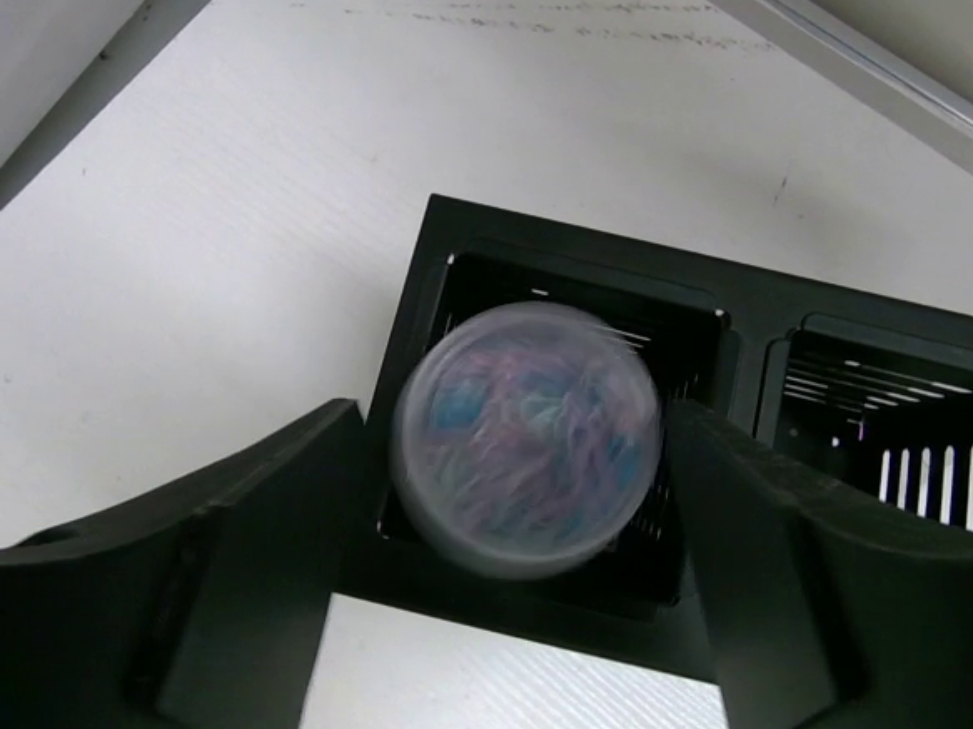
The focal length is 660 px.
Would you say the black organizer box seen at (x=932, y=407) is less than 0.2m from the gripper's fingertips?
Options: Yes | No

Yes

